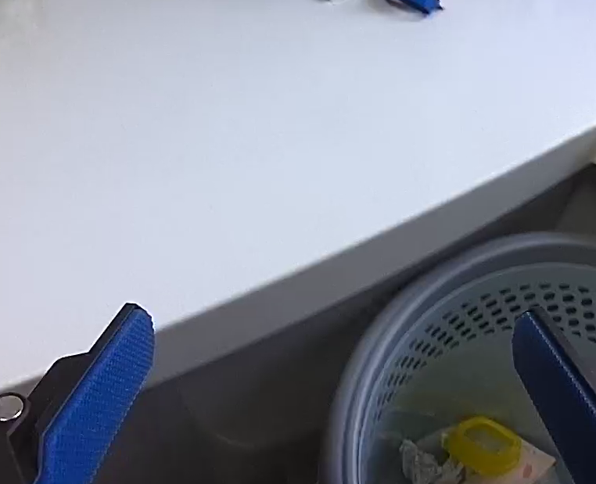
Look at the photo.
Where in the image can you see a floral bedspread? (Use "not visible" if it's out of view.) not visible
